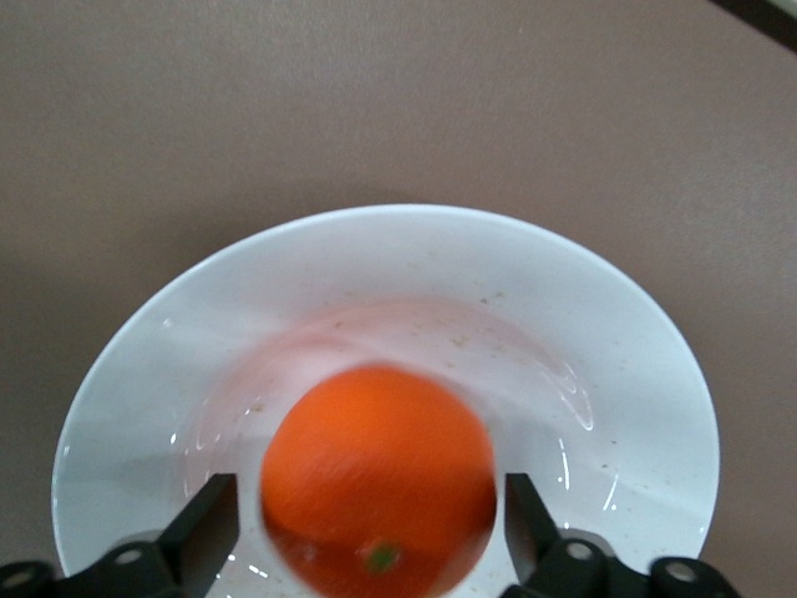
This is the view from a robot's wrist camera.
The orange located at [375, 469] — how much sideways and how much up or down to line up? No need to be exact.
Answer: right 0 centimetres; up 2 centimetres
